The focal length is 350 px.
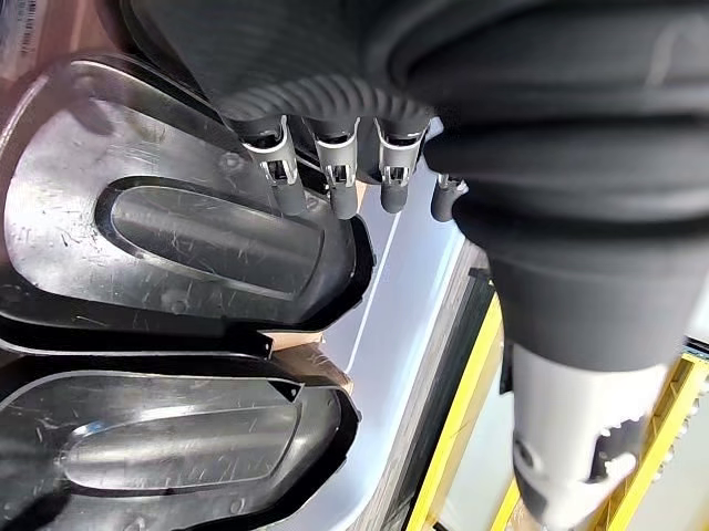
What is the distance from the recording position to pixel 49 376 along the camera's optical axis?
175mm

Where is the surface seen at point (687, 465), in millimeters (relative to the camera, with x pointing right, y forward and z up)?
(1084, 1146, -602)

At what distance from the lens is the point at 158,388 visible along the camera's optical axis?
234mm

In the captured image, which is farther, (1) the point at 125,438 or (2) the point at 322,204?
(2) the point at 322,204

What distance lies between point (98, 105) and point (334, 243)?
0.665ft

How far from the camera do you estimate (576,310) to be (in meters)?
0.055

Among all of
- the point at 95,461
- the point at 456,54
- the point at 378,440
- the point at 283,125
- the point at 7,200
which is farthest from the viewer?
the point at 378,440

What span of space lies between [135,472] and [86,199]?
17.9 cm

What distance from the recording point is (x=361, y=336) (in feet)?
1.353

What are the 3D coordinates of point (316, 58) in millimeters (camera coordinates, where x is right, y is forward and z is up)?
(-9, 69, 45)

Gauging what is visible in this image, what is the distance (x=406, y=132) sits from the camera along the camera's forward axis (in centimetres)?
12.7

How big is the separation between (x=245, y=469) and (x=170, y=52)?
308 mm

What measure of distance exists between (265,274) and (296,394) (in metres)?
0.102

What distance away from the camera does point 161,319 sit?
234mm

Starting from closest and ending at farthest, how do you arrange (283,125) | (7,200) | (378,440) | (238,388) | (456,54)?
1. (456,54)
2. (283,125)
3. (7,200)
4. (238,388)
5. (378,440)

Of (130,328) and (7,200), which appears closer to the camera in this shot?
(7,200)

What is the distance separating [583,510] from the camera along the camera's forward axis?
7.2cm

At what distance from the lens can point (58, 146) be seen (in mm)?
175

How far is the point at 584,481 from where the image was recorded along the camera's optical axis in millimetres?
68

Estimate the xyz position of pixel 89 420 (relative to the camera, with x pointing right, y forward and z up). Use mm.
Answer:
(-163, 207, -81)

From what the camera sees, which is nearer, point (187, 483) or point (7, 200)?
point (7, 200)

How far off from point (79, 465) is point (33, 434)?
0.119ft

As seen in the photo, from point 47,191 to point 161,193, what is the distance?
54 mm
